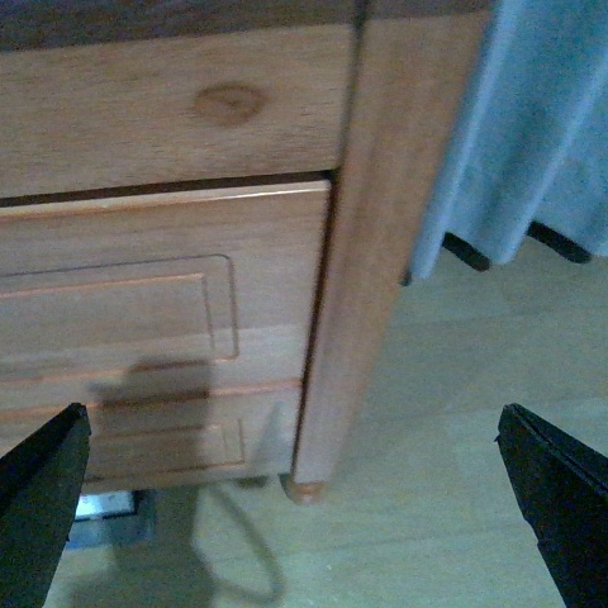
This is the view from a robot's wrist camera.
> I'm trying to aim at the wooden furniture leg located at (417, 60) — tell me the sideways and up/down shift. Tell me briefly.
Translate 4.4 cm to the right and 5.9 cm up.
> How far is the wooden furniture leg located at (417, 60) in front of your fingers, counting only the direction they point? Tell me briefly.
I'd say 10.0 cm.
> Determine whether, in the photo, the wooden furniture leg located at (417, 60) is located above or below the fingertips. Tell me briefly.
The wooden furniture leg located at (417, 60) appears above the fingertips in the photo.
